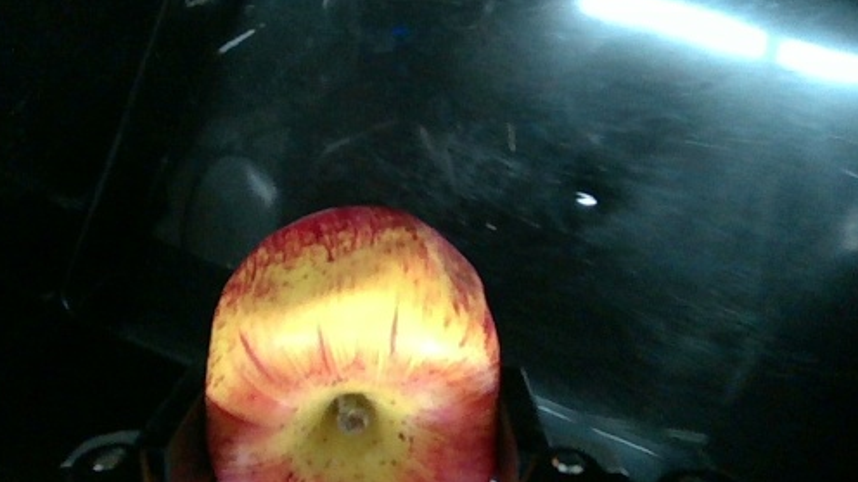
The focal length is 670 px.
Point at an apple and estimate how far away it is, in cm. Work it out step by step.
Position in the image: (352, 382)
Edge pixels: (206, 385), (499, 385)
Apparent size = 499 − 206 = 293 px
True size ≈ 5.9 cm
Distance = focal length × true size ÷ apparent size = 670 × 5.9 ÷ 293 = 13.5 cm
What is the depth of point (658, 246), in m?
0.225
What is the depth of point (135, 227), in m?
0.229
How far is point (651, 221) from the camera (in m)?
0.223
